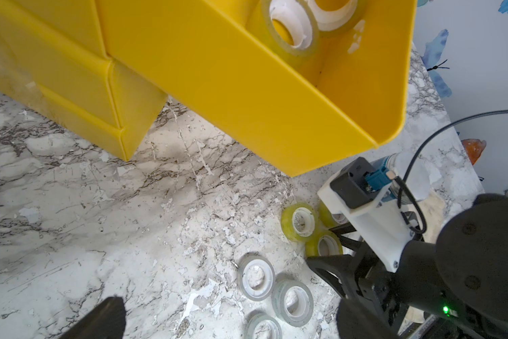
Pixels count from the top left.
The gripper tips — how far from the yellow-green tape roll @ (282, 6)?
The gap is 16.7 cm.
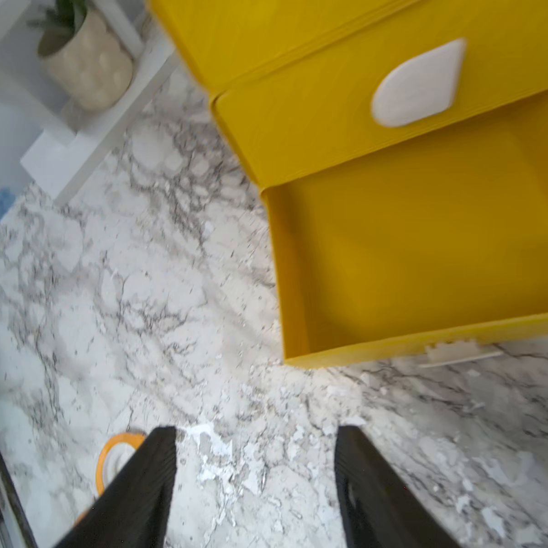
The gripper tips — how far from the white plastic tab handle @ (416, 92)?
The gap is 16.2 cm.
